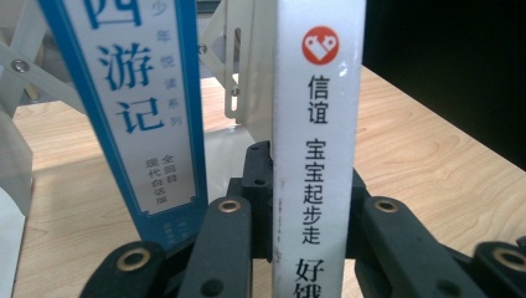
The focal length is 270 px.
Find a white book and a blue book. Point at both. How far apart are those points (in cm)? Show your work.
White book: at (320, 25), depth ≈ 5.9 cm
Blue book: at (127, 40), depth ≈ 5.8 cm
Difference across the image ≈ 4.2 cm
Depth difference = 5.9 - 5.8 = 0.1 cm
Distance = √(difference across the image² + depth difference²) = √(4.2² + 0.1²) = 4.2 cm
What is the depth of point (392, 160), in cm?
31.2
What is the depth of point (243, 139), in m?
0.31
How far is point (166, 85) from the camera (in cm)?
6.8
